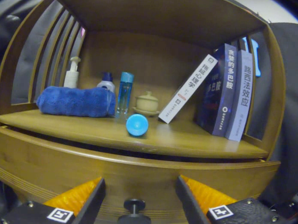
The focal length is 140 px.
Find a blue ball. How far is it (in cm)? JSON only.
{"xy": [137, 124], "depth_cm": 20.3}
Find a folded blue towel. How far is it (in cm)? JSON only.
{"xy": [76, 102], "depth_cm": 25.8}
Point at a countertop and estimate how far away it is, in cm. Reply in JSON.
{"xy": [102, 131], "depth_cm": 20.4}
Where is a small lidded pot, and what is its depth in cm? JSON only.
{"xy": [147, 103], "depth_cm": 39.2}
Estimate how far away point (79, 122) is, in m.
0.230
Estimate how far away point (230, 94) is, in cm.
26.7
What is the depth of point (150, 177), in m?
0.143
